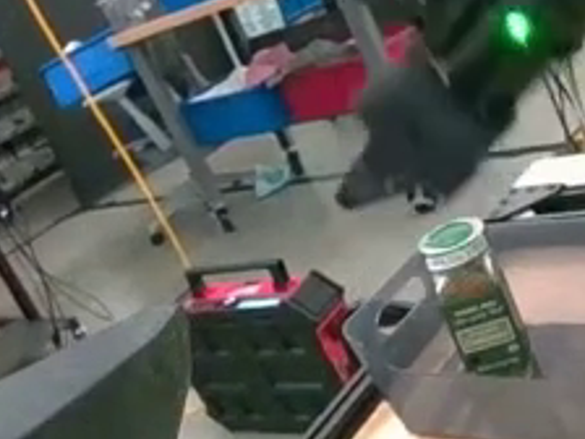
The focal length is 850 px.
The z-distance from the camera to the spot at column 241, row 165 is 457 centimetres.
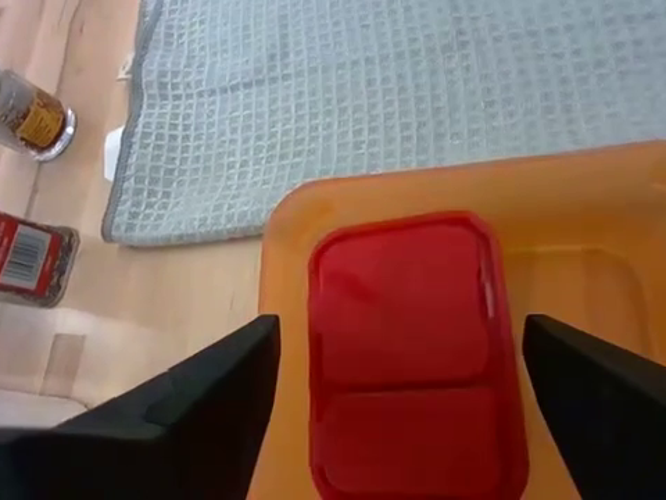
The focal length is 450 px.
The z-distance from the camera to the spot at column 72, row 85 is 31 centimetres.
